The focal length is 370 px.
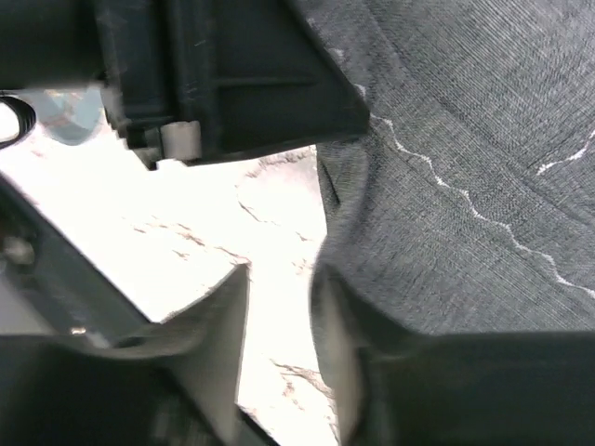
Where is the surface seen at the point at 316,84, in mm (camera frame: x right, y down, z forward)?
(6, -54, 140)

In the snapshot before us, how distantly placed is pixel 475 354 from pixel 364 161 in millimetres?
154

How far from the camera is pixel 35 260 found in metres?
0.368

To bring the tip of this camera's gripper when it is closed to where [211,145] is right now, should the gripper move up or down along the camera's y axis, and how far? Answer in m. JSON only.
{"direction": "up", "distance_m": 0.042}

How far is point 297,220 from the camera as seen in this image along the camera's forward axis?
0.704 ft

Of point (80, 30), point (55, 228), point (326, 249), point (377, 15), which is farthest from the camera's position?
point (55, 228)

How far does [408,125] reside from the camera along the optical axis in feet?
0.540

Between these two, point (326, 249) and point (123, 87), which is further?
point (326, 249)

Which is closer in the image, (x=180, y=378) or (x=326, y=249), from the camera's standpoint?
(x=180, y=378)

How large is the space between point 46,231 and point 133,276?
4.63 inches

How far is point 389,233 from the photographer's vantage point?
187 mm

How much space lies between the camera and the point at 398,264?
189 mm

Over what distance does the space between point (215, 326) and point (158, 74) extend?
6.3cm

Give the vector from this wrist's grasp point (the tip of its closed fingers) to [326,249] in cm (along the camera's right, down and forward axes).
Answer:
(2.1, -0.6, 5.2)

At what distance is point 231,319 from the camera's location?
0.371 ft

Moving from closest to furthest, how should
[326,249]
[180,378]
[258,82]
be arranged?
[180,378], [258,82], [326,249]

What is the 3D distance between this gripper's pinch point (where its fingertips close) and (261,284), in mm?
96

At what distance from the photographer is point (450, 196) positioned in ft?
0.545

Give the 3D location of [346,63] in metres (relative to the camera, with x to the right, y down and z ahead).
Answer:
(0.020, -0.071, 0.161)

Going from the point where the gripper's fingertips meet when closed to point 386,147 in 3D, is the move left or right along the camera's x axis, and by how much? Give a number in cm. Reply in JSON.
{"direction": "right", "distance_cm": 4.7}

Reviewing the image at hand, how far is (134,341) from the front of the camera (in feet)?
0.250

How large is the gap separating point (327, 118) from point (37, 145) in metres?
0.292

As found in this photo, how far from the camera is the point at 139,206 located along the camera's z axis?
0.275 metres

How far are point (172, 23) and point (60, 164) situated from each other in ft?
0.906

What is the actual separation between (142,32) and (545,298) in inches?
7.24

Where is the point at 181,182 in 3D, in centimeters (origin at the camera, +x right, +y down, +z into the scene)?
(-8.1, -2.9, 24.8)

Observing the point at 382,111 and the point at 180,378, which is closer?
the point at 180,378
